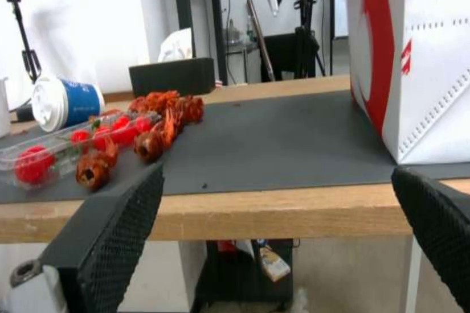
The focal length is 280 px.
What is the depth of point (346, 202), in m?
0.238
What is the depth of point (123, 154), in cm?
39.7
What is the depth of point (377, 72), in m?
0.321
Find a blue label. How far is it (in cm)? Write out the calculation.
Position in the image: (82, 98)
Opposite edges: (68, 102), (98, 100)
Apparent size = sqrt((98 - 68)^2 + (102 - 100)^2) = 30 px
Actual size ≈ 7.0 cm
Depth = focal length * actual size / apparent size = 280 * 7.0 / 30 = 65.3 cm
